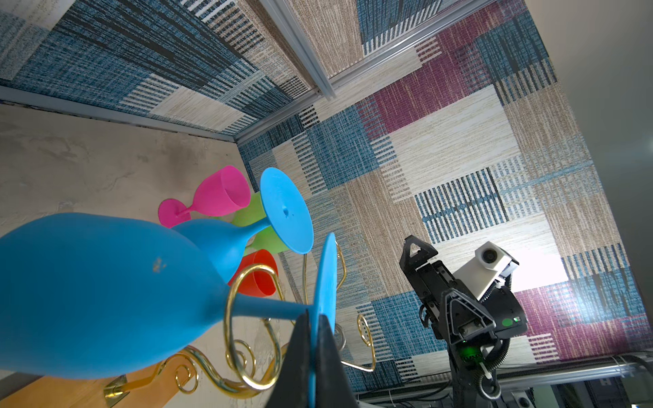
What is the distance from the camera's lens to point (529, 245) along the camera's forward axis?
0.659 meters

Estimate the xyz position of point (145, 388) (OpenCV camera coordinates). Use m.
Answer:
(-0.241, 0.258, 0.328)

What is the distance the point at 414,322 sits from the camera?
0.781 metres

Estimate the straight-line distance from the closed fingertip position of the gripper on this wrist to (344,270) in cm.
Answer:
69.6

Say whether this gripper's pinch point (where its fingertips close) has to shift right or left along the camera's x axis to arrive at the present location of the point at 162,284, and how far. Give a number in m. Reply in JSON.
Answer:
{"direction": "left", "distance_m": 0.070}

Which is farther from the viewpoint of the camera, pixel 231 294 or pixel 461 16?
pixel 461 16

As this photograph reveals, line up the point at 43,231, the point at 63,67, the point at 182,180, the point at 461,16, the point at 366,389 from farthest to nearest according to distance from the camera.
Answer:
the point at 366,389 > the point at 461,16 > the point at 182,180 > the point at 63,67 > the point at 43,231

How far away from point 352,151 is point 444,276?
0.487m

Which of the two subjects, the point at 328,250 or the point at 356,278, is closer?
the point at 328,250

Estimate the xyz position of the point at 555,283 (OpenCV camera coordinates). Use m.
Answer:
(0.696, 0.231, 0.654)

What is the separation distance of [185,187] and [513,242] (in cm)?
91.3

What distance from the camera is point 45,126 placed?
1.128 ft

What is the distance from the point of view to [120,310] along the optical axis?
9.8 cm

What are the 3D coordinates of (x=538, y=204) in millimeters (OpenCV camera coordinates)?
(632, 18, 641)

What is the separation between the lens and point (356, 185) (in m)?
0.787

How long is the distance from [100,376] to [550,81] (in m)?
0.959

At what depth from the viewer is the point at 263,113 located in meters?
0.797

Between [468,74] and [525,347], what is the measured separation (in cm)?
79.2

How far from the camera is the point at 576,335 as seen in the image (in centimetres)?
66.1

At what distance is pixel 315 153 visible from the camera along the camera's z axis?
0.818m

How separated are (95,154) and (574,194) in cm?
110.4

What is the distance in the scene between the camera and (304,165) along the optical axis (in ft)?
2.737

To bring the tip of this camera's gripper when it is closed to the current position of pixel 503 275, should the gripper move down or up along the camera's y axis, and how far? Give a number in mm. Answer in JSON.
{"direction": "down", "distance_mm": 60}

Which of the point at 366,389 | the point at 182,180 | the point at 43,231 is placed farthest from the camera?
the point at 366,389

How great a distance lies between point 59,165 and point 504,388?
1197mm

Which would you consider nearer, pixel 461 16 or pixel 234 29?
pixel 234 29

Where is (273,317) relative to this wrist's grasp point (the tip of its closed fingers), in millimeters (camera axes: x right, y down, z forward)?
(-18, 1, 12)
